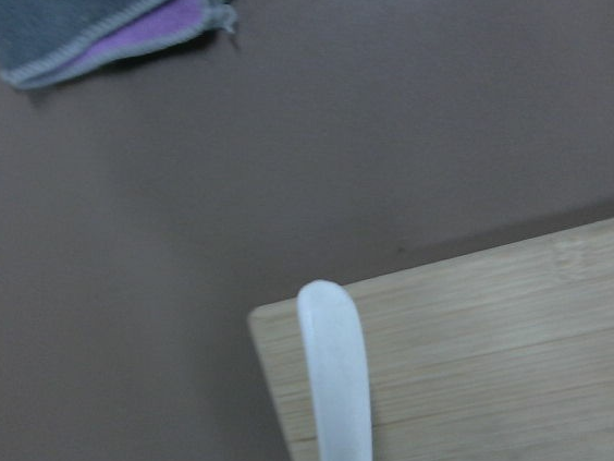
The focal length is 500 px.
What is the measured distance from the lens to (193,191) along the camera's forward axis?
0.249 meters

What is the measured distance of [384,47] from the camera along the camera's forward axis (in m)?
0.227

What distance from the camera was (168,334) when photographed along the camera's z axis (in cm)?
25.9

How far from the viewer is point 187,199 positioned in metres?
0.250

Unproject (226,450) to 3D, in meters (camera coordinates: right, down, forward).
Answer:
(-0.042, 0.115, 0.261)

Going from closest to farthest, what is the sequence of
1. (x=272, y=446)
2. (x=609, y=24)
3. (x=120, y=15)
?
(x=609, y=24) < (x=120, y=15) < (x=272, y=446)

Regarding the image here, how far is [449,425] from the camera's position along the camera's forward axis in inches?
8.89

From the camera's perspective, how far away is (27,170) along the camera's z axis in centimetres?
26.1

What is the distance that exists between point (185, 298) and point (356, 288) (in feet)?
0.293

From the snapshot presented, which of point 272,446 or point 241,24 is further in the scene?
point 272,446

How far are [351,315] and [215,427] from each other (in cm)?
14.7

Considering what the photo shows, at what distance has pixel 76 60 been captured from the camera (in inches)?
9.55

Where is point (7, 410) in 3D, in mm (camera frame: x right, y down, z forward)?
(-167, 100, 276)

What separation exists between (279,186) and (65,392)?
6.43 inches

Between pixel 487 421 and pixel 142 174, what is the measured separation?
7.87 inches

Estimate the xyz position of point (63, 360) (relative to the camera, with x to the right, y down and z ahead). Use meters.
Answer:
(-0.131, 0.070, 0.269)

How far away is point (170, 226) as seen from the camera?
25.3 cm

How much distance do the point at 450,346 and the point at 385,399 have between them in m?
0.038

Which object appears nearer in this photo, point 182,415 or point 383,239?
point 383,239

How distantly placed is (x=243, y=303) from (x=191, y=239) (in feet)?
0.136

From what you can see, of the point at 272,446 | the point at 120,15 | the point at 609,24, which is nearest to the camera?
the point at 609,24

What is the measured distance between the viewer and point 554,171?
222mm
